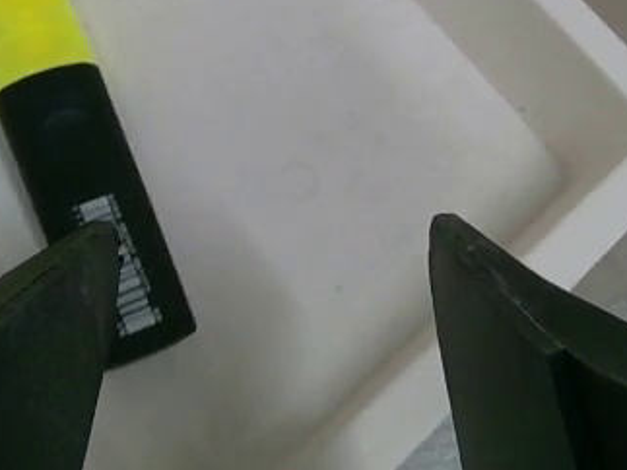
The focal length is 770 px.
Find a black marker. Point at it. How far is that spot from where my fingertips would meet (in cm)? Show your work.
Where the fingertips would meet: at (273, 235), depth ≈ 14.9 cm
Black marker: at (49, 92), depth ≈ 18.7 cm
Ahead = object depth - fingertip depth = 18.7 - 14.9 = 3.8 cm
Right of the fingertips ≈ -5.6 cm
Down from the fingertips ≈ -3.0 cm
Straight-line distance = √(ahead² + right² + down²) = √(3.8² + (-5.6)² + (-3.0)²) = 7.4 cm
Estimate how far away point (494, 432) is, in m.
0.101
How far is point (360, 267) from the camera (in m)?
0.211
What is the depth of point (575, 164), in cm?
23.8
